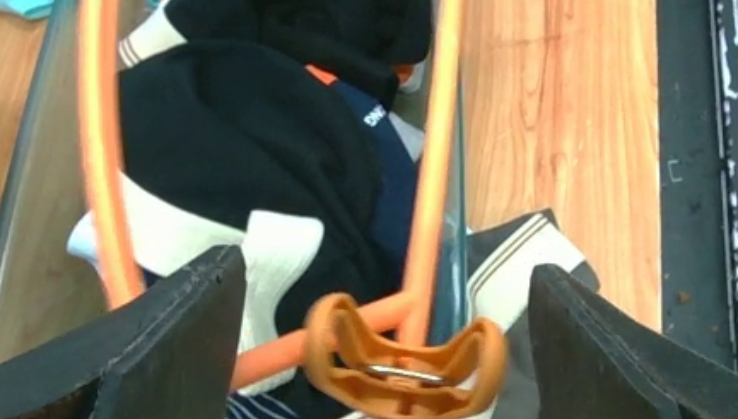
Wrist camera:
- The point at (x=127, y=406) from the point at (x=479, y=277), distance? (Unit: inches) Number only.
= 11.9
- Estimate the true distance between the point at (x=19, y=40) and the point at (x=221, y=209). (Unit: inches) Number only.
= 12.5
- Less than 10 in from the camera: is that where the point at (x=221, y=209) is?
= no
